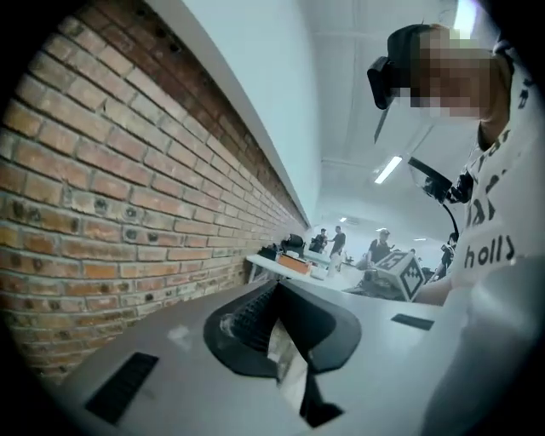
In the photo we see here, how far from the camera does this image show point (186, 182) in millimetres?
414

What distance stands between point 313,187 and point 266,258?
1.89m

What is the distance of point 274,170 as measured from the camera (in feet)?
3.45

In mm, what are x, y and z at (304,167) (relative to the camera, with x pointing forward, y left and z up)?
(1398, -331, 578)

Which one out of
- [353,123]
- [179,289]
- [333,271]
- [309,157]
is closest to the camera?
[179,289]

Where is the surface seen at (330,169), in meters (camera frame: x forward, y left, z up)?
(3.509, -1.633, 1.418)

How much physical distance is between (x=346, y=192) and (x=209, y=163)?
4304 millimetres

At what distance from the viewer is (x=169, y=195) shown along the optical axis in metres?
0.37

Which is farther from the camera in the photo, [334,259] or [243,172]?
[334,259]

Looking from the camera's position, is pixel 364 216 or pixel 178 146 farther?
pixel 364 216

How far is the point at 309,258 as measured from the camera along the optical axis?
2.01m

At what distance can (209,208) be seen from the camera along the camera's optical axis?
21.67 inches

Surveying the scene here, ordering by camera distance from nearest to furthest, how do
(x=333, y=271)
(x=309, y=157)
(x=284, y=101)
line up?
1. (x=284, y=101)
2. (x=333, y=271)
3. (x=309, y=157)

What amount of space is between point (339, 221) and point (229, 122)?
15.576 feet

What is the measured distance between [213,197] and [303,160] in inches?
42.77

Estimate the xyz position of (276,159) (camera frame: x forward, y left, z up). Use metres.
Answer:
(0.800, -0.006, 0.381)

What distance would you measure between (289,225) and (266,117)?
155.0 cm

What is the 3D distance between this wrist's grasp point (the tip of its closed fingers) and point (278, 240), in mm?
1470

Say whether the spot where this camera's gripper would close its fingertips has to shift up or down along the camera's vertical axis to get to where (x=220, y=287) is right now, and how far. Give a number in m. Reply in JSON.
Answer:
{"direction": "down", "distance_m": 0.392}

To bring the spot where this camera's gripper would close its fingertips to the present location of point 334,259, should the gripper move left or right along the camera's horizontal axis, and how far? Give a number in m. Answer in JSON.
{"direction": "right", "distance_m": 0.504}

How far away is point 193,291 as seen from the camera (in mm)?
530

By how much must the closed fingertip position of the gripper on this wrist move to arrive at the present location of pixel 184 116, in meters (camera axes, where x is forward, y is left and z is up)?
(0.208, 0.320, 0.402)

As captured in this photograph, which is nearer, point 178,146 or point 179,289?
point 178,146

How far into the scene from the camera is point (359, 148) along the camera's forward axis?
2.38 metres

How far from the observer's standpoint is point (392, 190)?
3336mm

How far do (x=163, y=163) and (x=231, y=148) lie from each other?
33.2 centimetres

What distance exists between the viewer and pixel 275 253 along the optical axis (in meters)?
1.06
